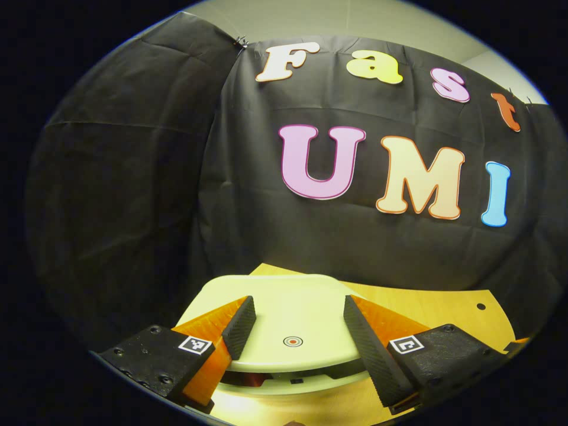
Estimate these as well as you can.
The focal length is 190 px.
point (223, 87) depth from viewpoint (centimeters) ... 65.0
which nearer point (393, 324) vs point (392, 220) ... point (393, 324)
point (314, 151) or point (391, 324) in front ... point (391, 324)
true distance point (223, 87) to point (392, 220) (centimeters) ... 95.8
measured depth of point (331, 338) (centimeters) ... 10.4
